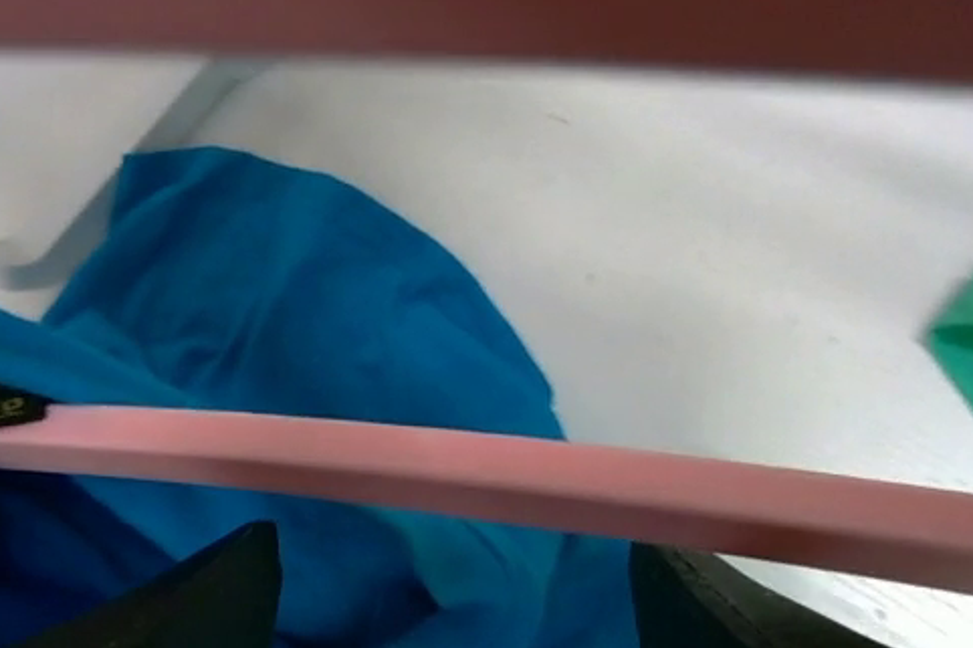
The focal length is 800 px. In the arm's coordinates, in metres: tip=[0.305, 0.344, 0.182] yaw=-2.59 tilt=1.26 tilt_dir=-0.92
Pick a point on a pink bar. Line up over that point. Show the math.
Pink bar: at (342, 467)
Spot straight below the gripper: (454, 534)
Offset right in the image ≈ -0.001 m
Offset up in the image ≈ 0.000 m
Image right, in the arm's axes = (cos(yaw), sin(yaw)) = (cos(-2.59), sin(-2.59)) = (-0.852, -0.524)
Image up, in the arm's axes = (-sin(yaw), cos(yaw)) = (0.524, -0.852)
Move = offset right × image right + offset up × image up = -0.001 × (-0.852, -0.524) + 0.000 × (0.524, -0.852) = (0.001, 0.001) m
New position = tip + move = (0.305, 0.344) + (0.001, 0.001) = (0.306, 0.345) m
Length of the move = √(0.001² + 0.001²) = 0.001 m
Lined up before the move (within 0.02 m)? 0.001 < 0.02, so yes
